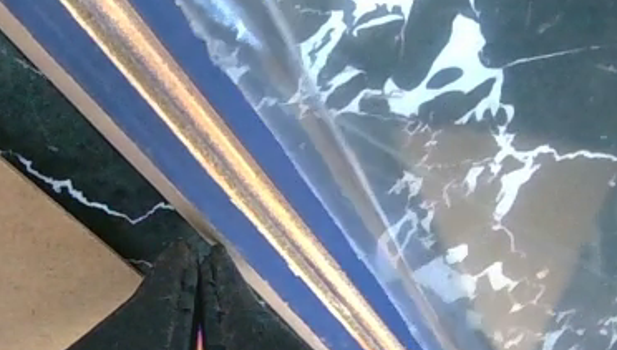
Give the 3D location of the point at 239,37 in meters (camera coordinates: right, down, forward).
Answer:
(-0.014, -0.027, 0.139)

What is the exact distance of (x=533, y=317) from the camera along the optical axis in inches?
9.84

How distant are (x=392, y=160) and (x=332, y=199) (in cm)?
1.8

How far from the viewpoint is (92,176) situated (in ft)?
0.448

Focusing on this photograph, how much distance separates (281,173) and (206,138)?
0.074 ft

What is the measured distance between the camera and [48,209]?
0.435 ft

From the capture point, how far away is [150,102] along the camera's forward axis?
0.441ft

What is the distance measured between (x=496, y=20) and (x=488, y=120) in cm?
2.7

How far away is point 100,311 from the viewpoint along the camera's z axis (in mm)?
151

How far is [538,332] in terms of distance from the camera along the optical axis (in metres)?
0.257

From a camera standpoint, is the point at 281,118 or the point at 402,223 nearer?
the point at 281,118

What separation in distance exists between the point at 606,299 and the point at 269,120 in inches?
6.72

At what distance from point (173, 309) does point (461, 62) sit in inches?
3.97

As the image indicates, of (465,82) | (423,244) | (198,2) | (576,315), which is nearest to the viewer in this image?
(198,2)

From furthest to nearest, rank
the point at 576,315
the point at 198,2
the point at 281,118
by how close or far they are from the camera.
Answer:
the point at 576,315, the point at 281,118, the point at 198,2

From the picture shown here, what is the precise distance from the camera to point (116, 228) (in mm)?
146

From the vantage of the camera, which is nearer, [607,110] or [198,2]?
[198,2]

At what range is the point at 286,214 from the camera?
0.168 meters

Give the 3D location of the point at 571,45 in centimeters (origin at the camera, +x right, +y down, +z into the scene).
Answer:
(6.5, -3.3, 19.0)

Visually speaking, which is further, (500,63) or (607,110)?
(607,110)

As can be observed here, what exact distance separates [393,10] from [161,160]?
0.192 ft

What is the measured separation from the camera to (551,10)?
0.180m

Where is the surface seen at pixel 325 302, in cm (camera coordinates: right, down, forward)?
(0.4, 3.4, 19.2)
